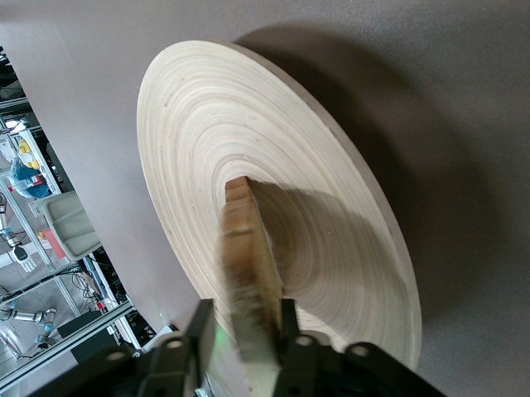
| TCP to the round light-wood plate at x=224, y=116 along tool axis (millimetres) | 81 |
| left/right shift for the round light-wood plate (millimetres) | left: 19 |
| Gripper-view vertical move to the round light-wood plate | up |
